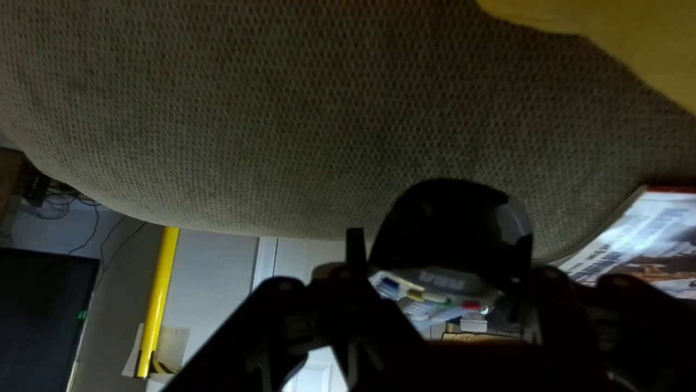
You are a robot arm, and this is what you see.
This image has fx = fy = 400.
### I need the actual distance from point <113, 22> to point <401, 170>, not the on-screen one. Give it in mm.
~134 mm

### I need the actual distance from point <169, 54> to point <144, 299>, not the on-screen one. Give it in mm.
~2558 mm

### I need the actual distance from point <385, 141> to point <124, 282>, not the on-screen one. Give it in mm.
~2639 mm

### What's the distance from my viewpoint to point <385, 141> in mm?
~177 mm

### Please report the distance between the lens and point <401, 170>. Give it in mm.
~189 mm

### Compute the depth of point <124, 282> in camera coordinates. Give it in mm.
~2373 mm

